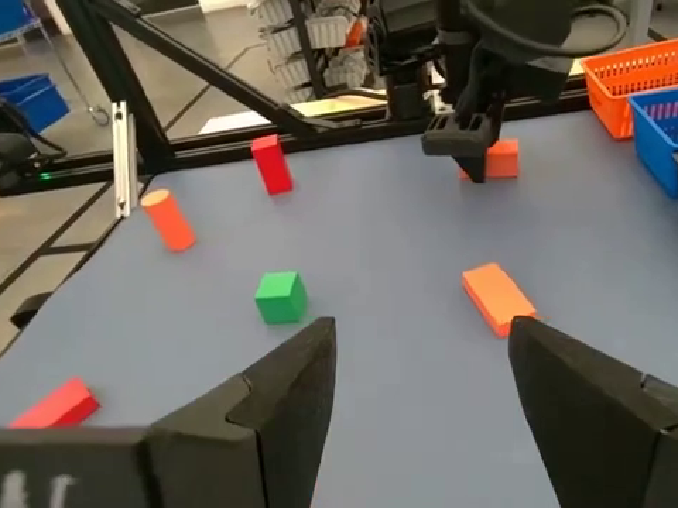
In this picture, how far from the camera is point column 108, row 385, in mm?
366 mm
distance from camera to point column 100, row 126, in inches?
135.3 in
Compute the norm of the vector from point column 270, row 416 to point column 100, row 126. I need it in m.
3.894 m
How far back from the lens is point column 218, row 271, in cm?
45.0 cm
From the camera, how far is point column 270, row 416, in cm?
6.2 cm
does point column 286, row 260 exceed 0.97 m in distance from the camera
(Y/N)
N
